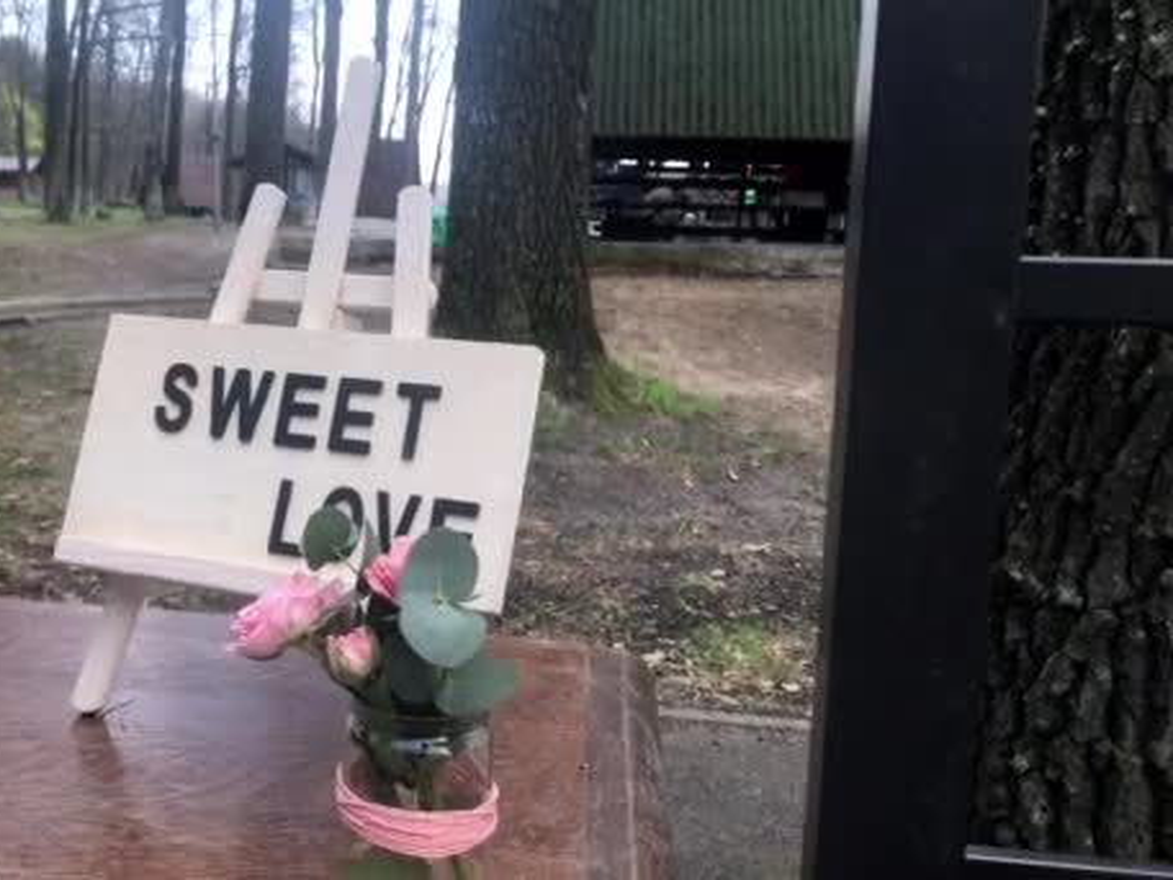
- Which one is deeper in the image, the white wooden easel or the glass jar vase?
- the white wooden easel
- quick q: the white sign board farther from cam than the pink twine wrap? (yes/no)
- yes
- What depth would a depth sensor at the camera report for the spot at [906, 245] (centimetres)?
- about 96 cm
